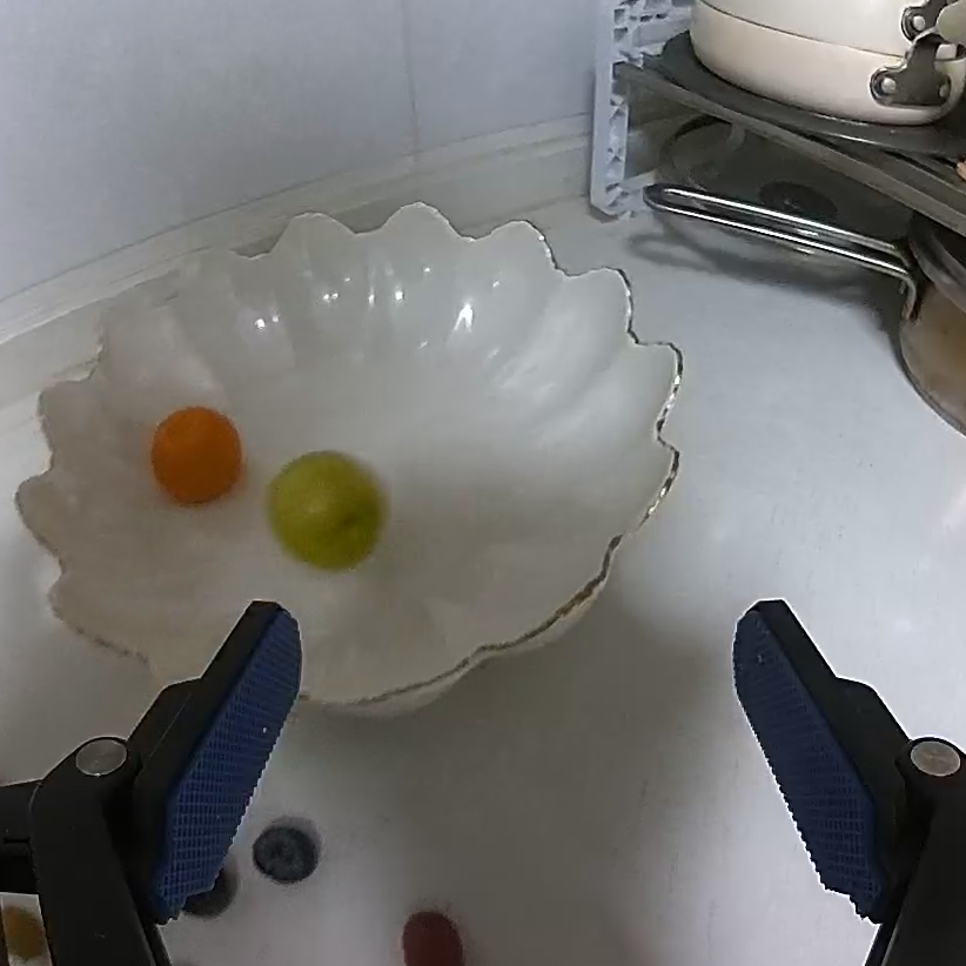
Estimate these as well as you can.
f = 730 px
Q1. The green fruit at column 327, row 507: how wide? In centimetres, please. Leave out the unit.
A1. 4.9

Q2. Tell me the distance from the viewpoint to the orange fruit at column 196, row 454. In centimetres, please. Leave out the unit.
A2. 30.4

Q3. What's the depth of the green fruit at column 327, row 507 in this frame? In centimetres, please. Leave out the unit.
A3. 27.2

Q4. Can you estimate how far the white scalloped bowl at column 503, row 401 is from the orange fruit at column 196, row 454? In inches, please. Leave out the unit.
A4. 5.9

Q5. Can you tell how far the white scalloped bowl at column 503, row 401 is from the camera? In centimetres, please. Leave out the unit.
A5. 36.1

